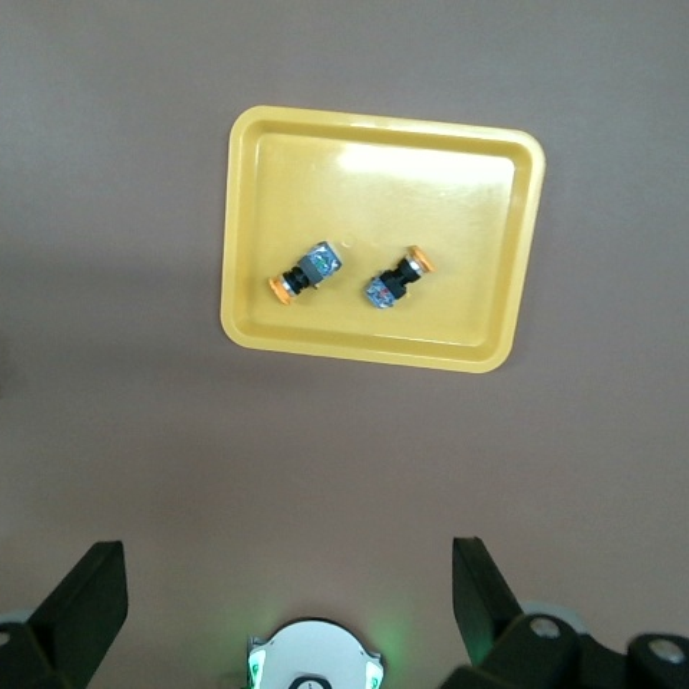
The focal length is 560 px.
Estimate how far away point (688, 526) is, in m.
0.688
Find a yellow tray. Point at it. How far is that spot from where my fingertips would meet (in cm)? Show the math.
Where the fingertips would meet: pixel (289, 548), depth ≈ 16.4 cm
Yellow tray: pixel (438, 187), depth ≈ 61.2 cm
Forward = object depth − fingertip depth = 61.2 − 16.4 = 44.8 cm
Right of the fingertips ≈ 13.5 cm
Down from the fingertips ≈ -23.6 cm
Distance = √(forward² + right² + down²) = √(44.8² + 13.5² + (-23.6)²) = 52.4 cm
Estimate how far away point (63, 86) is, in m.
0.616
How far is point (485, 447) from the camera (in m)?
0.683
